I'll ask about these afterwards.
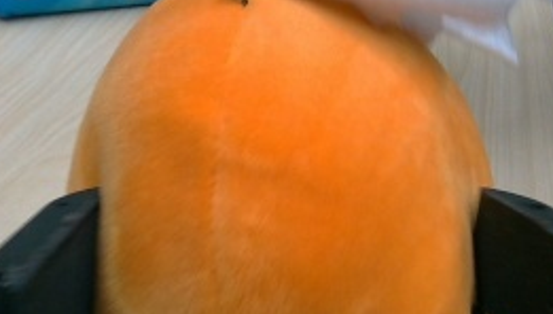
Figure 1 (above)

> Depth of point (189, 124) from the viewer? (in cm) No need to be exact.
7
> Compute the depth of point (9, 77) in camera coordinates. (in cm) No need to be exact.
25
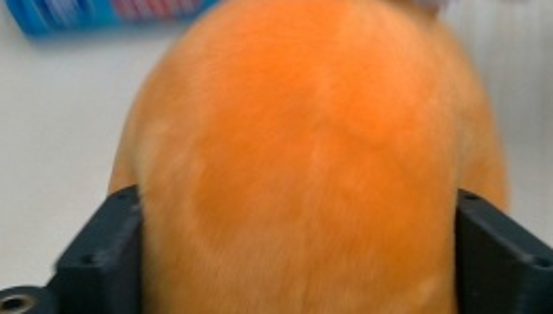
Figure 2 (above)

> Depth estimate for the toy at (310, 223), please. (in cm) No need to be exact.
7
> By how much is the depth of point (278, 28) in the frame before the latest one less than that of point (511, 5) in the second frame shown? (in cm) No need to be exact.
28
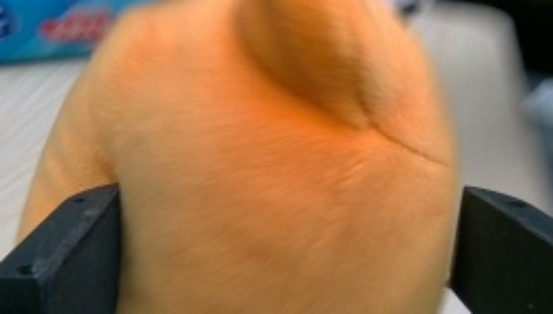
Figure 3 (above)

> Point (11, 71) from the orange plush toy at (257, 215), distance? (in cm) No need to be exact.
29
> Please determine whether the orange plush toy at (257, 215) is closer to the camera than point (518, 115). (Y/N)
Y.
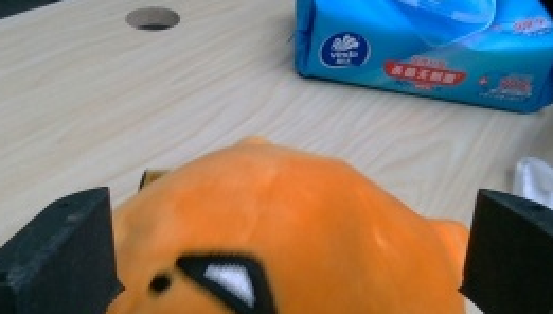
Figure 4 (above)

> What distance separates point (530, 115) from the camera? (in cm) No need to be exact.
37
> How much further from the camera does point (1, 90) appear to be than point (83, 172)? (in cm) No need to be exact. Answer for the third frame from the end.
5
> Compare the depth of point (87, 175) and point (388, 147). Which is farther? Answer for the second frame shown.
point (87, 175)
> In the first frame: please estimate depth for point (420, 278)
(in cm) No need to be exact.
7
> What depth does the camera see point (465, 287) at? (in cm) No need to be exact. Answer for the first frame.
8
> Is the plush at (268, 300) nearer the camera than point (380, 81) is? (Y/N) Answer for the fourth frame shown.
Y.
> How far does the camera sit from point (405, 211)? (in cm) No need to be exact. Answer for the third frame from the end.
8
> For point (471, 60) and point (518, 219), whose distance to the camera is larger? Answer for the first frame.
point (471, 60)
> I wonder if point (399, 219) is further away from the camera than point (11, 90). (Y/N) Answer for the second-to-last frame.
N.
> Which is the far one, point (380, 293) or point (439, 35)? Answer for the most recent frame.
point (439, 35)
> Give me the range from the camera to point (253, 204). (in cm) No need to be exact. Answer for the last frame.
12
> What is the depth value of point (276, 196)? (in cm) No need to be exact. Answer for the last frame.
12
